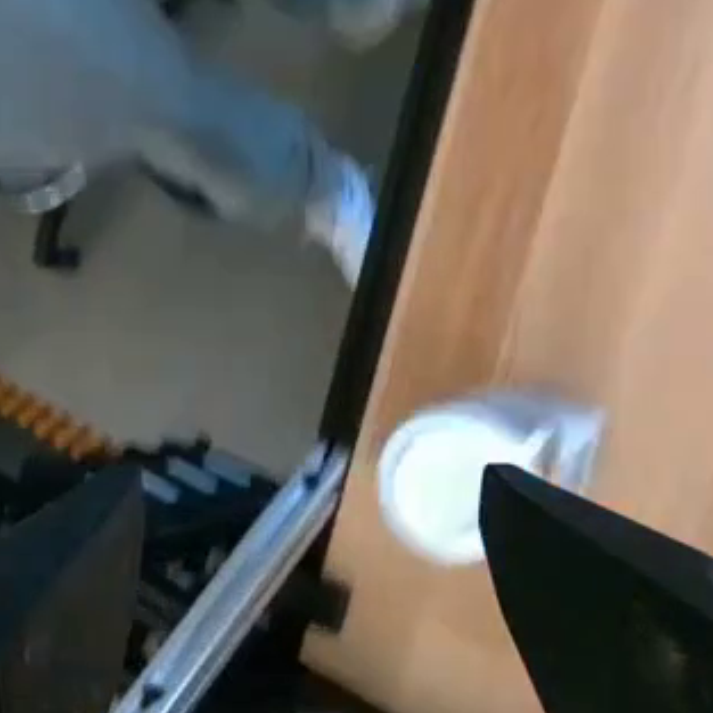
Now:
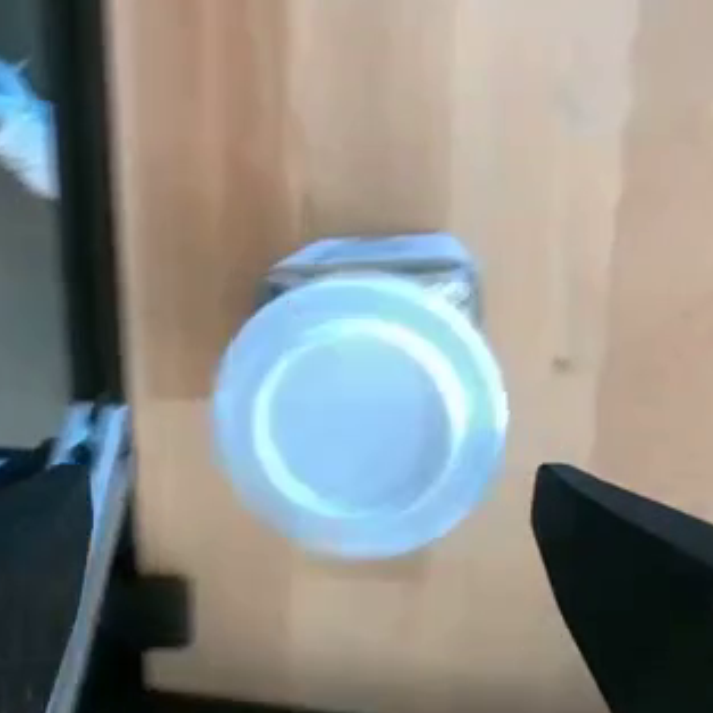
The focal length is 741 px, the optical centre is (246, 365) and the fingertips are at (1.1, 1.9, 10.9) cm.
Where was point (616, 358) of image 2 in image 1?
[705, 535]
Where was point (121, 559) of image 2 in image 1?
[310, 559]
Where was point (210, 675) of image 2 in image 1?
[345, 664]
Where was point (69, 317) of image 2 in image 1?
[335, 381]
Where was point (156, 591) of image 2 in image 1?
[328, 589]
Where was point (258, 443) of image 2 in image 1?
[399, 504]
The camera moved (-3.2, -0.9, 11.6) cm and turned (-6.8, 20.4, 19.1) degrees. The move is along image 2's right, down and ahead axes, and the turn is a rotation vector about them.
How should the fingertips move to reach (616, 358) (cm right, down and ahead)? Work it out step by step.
In image 1: (705, 535)
Lens distortion: small
Corrected for the turn = (705, 535) rotated by (6.8, -20.4, -19.1) degrees = (408, 333)
Disparity in x = 408 − 616 = -208 px
Pixels from centre = 408 − 246 = 162 px
Depth = (focal length × move right − pixels from centre × move ahead) / disparity = (741 × (-3.2) − 162 × 11.6) / (-208) = (-2371.2 − 1879.2) / (-208) = -4250.4 / (-208) = 20.4 cm
Right of the camera = (x − centre x) × depth / focal length = (616 − 246) × 20.4 / 741 = 10.2 cm
Down from the camera = (y − centre y) × depth / focal length = (358 − 365) × 20.4 / 741 = -0.2 cm
Offset = (right, down, depth) − fingertips = (10.2, -0.2, 20.4) − (1.1, 1.9, 10.9) = (9.1, -2.1, 9.5) cm
Between the fingers? no
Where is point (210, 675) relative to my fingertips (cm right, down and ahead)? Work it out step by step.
In image 1: (345, 664)
Lens distortion: small
Corrected for the turn = (345, 664) rotated by (6.8, -20.4, -19.1) degrees = (159, 562)
Disparity in y = 562 − 675 = -113 px
Pixels from centre = 562 − 365 = 197 px
Depth = (focal length × move down − pixels from centre × move ahead) / disparity = (741 × (-0.9) − 197 × 11.6) / (-113) = (-666.9 − 2285.2) / (-113) = -2952.1 / (-113) = 26.1 cm
Right of the camera = (x − centre x) × depth / focal length = (210 − 246) × 26.1 / 741 = -1.3 cm
Down from the camera = (y − centre y) × depth / focal length = (675 − 365) × 26.1 / 741 = 10.9 cm
Offset = (right, down, depth) − fingertips = (-1.3, 10.9, 26.1) − (1.1, 1.9, 10.9) = (-2.4, 9.0, 15.2) cm
Between the fingers? no
